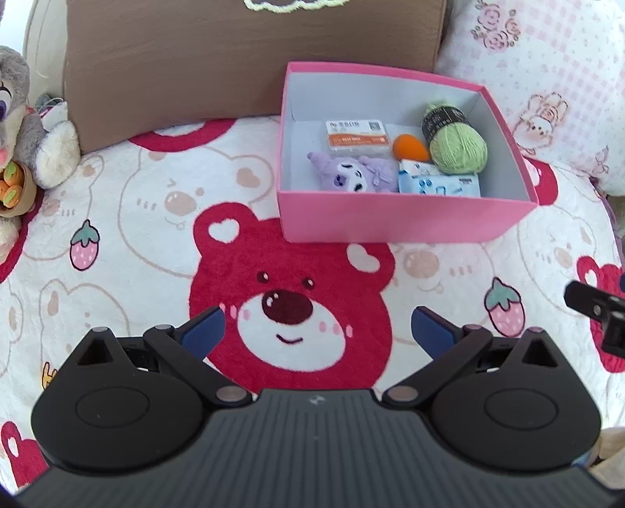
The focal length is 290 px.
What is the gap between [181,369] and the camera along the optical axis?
2.66 inches

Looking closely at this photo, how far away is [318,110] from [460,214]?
0.253 meters

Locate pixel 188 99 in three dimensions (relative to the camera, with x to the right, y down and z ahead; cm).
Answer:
(-18.7, -21.1, 36.9)

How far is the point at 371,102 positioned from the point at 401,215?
0.668 feet

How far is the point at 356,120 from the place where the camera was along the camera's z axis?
41.7 cm

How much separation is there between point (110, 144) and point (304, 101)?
34.3cm

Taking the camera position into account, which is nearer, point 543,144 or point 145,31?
point 145,31

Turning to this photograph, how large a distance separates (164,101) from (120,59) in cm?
10.9

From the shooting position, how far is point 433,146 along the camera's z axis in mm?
357

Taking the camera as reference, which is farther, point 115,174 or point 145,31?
point 115,174

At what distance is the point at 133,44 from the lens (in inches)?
11.36

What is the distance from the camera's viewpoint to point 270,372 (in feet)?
0.916

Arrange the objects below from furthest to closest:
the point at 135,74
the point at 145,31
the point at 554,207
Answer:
the point at 554,207, the point at 135,74, the point at 145,31

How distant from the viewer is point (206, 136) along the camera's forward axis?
0.406 metres

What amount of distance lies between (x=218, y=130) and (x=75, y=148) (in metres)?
0.275

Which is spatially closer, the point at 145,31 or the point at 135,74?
the point at 145,31

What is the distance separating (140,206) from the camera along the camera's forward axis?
35.9 centimetres

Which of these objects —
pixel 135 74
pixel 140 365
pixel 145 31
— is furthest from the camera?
pixel 135 74

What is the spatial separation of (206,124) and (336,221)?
284mm

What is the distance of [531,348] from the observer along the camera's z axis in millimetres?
72

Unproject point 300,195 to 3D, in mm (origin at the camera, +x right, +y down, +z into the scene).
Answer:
(-13, -38, 247)

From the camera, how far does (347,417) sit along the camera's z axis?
0.053 meters

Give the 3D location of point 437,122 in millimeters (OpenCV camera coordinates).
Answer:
(167, -161, 351)
